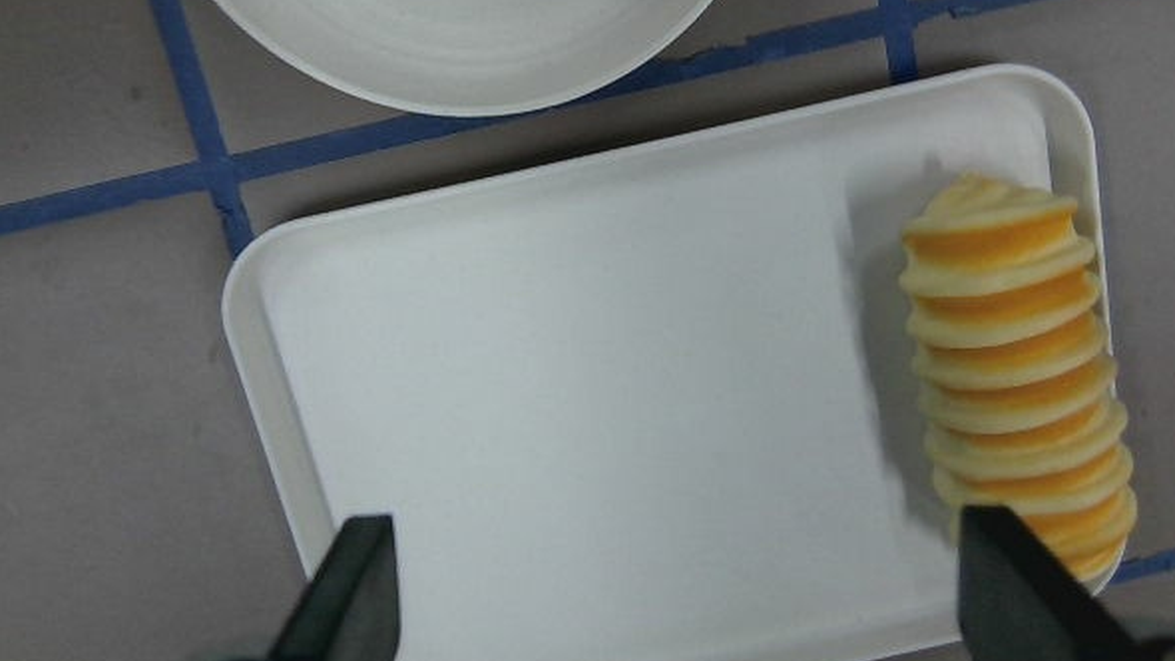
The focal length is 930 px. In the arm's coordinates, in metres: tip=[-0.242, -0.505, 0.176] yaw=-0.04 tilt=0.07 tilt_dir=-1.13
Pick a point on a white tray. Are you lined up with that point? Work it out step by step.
White tray: at (614, 381)
Going straight down, the gripper lands at: (620, 270)
Gap right in the picture ≈ -0.003 m
Gap up in the picture ≈ -0.043 m
Picture right, in the arm's axes = (cos(yaw), sin(yaw)) = (cos(-0.04), sin(-0.04)) = (0.999, -0.040)
Picture up, in the arm's axes = (-sin(yaw), cos(yaw)) = (0.040, 0.999)
Move = gap right × picture right + gap up × picture up = -0.003 × (0.999, -0.040) + (-0.043) × (0.040, 0.999) = (-0.005, -0.043) m
Goal = tip + move = (-0.242, -0.505) + (-0.005, -0.043) = (-0.247, -0.548) m
Length of the move = √((-0.005)² + (-0.043)²) = 0.043 m
Lined up (within 0.02 m)? 0.043 ≥ 0.02, so no
